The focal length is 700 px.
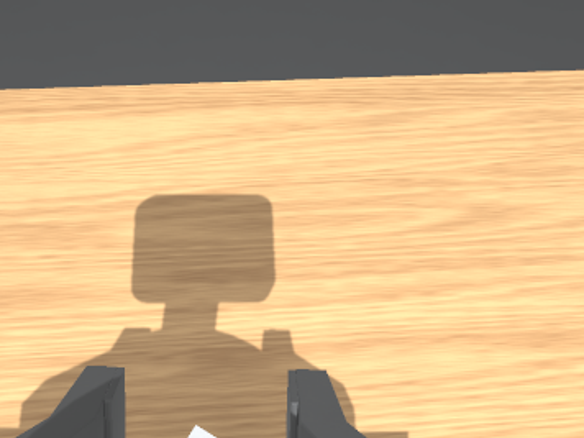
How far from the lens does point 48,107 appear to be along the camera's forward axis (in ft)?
0.967

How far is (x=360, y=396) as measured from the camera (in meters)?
0.240

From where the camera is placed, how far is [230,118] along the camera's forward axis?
0.978ft

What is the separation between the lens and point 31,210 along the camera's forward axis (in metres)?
0.268

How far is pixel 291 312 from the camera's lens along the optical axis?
0.254 meters

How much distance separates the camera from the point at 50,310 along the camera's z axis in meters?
0.248

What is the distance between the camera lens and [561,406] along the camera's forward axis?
0.244 m
